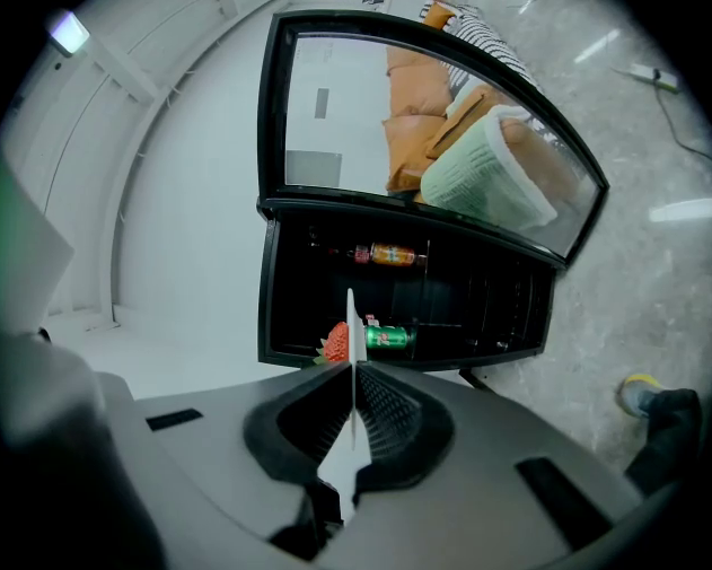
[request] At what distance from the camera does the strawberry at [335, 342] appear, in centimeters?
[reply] From the viewpoint of this photo, the strawberry at [335, 342] is 15.4 centimeters away.
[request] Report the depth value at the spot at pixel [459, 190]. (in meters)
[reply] The depth of the spot at pixel [459, 190] is 0.435 meters.
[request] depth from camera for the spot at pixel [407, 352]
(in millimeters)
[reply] The spot at pixel [407, 352] sits 417 millimeters from the camera.
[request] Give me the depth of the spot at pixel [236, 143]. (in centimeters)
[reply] The distance between the lens and the spot at pixel [236, 143] is 75.0 centimeters.
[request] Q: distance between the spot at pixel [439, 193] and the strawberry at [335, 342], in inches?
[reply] The Euclidean distance from the spot at pixel [439, 193] to the strawberry at [335, 342] measures 23.6 inches.
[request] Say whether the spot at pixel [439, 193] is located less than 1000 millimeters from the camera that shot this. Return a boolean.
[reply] True
